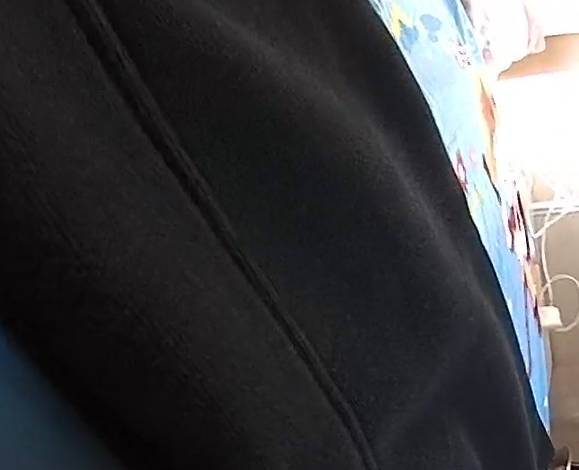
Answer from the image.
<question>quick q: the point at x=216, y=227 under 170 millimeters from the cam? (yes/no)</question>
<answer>yes</answer>
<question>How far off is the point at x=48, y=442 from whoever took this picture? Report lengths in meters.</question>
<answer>about 0.088 meters</answer>
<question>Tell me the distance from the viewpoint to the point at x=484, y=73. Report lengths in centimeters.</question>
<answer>about 57.2 centimeters</answer>
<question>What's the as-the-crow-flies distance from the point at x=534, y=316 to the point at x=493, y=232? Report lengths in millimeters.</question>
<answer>about 217 millimeters</answer>
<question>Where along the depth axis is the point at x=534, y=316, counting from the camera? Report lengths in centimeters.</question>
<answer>about 60.7 centimeters</answer>
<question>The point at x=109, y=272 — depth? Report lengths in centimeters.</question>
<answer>about 9.0 centimeters</answer>
